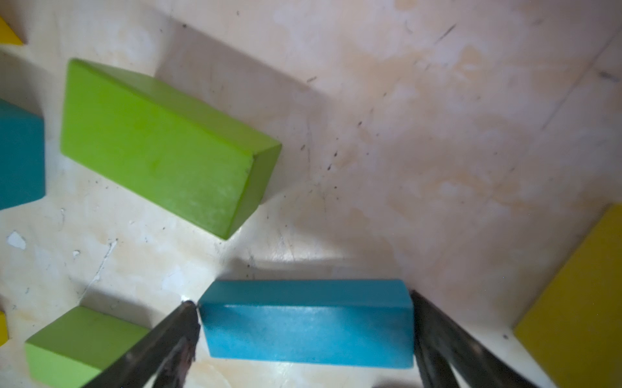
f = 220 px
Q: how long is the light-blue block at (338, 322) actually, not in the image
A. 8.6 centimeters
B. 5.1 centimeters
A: A
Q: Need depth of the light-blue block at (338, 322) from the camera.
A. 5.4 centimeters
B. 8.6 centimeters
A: B
